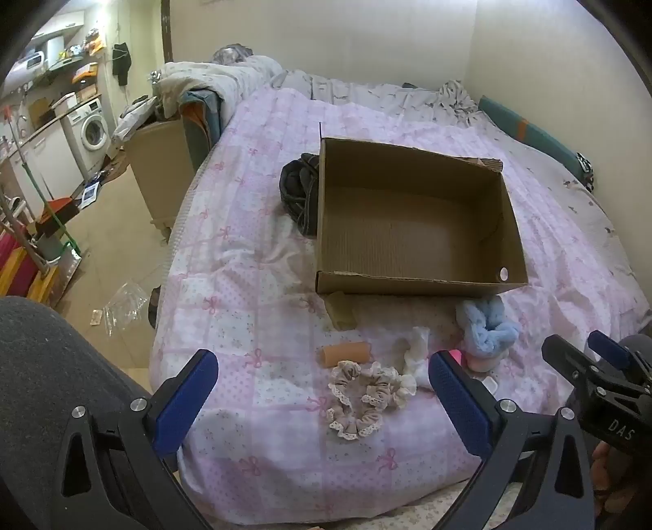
How far is pixel (525, 166) from where the picture was taken in cm? Number only. Answer: 73.3
how far between pixel (176, 358) and pixel (455, 232)
In cm, please. Number only. Answer: 44.1
Does pixel (176, 358) lie beyond 10cm of the camera? Reply YES or NO. Answer: YES.
Pixel (228, 442) is how far from the camera in cm? Number only. Answer: 18.5
How far does pixel (455, 232) lie from the point of view of this shot in cm? Number only. Answer: 37.1
What depth does the camera see pixel (386, 274) at in cm? Number only. Answer: 33.9
I'm trying to tell which is farther from the camera, pixel (232, 188) or pixel (375, 388). Answer: pixel (232, 188)
